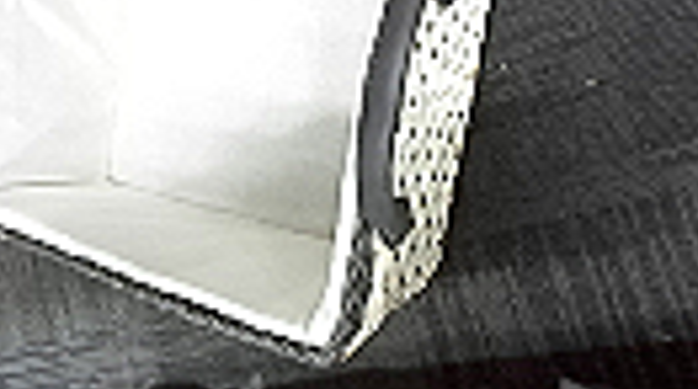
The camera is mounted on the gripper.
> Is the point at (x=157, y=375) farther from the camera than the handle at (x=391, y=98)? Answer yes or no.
Yes
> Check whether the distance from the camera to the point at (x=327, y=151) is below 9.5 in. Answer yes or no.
No
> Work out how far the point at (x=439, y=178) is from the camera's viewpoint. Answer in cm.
32.3 cm
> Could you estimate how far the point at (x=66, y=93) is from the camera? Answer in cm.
43.9 cm
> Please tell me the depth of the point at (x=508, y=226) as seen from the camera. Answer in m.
0.357 m
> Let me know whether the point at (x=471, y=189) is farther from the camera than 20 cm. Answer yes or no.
Yes
